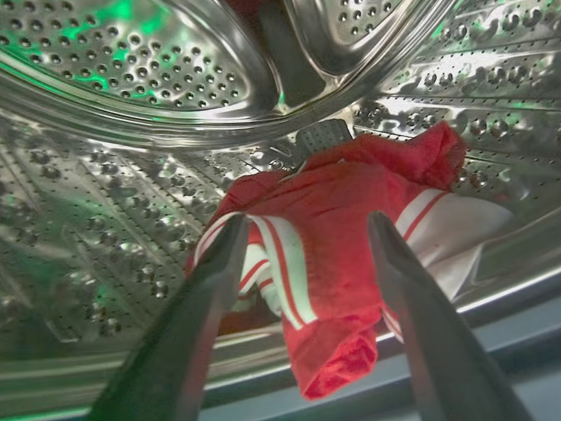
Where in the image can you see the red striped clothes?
(329, 187)

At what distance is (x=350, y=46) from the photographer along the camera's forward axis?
1.086 ft

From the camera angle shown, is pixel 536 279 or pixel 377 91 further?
pixel 377 91

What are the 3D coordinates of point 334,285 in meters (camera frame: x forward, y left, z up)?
(0.142, -0.026, -0.035)

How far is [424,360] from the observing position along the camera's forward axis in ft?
0.196

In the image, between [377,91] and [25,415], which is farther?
[377,91]

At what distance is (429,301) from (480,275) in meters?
0.103

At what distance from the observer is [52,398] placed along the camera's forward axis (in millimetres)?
129

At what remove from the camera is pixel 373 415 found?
0.452 feet

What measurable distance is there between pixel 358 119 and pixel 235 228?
291mm

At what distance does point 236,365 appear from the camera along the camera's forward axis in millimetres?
160

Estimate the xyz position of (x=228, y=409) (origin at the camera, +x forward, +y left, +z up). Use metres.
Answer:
(0.147, 0.025, -0.094)

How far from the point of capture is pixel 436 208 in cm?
18.0

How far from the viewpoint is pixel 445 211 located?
0.176 m

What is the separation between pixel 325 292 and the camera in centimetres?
14.1

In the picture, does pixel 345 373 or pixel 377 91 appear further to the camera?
pixel 377 91

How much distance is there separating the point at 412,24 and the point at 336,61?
0.090m
